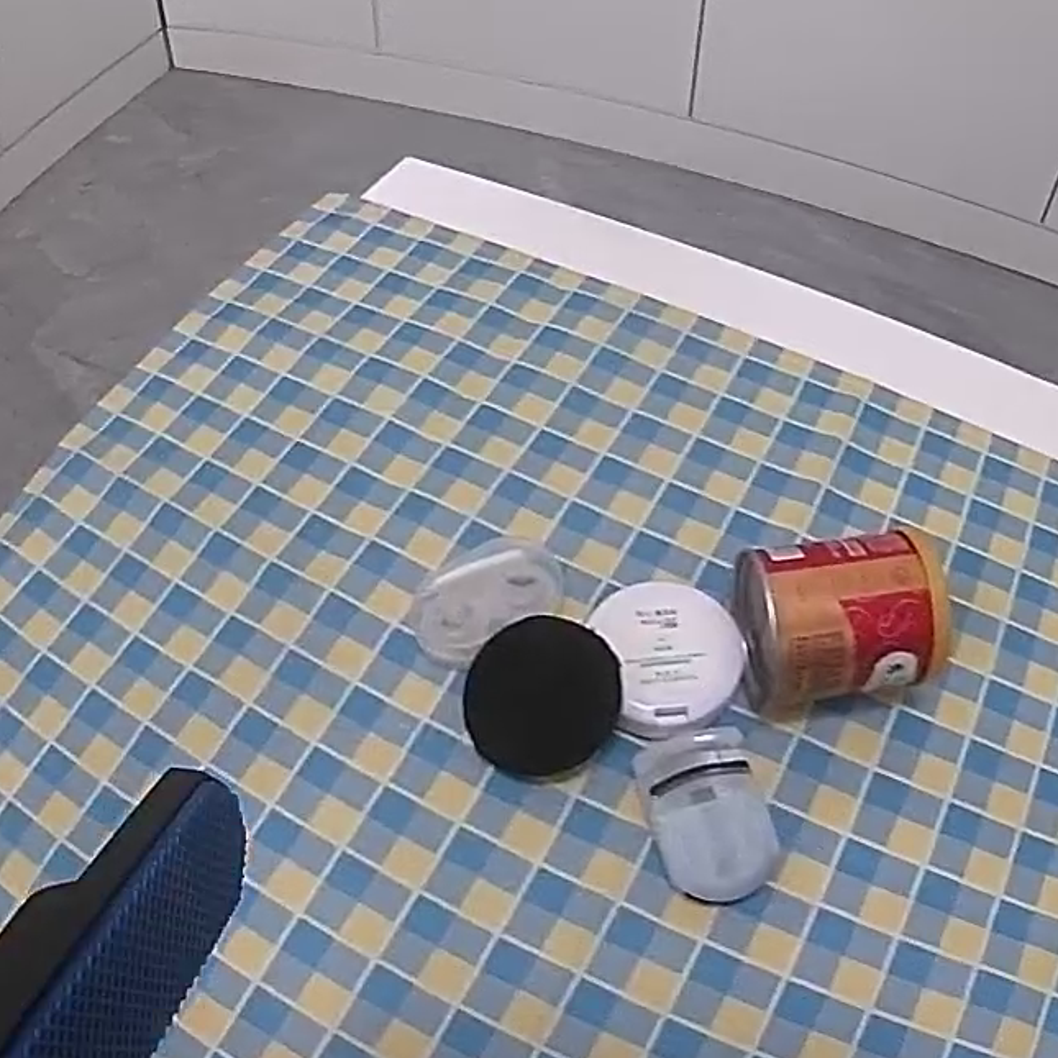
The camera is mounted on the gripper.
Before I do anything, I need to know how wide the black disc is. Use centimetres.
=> 5.2
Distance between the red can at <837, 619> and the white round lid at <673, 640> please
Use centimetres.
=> 5.9
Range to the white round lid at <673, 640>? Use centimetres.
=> 33.9
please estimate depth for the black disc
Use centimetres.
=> 32.0
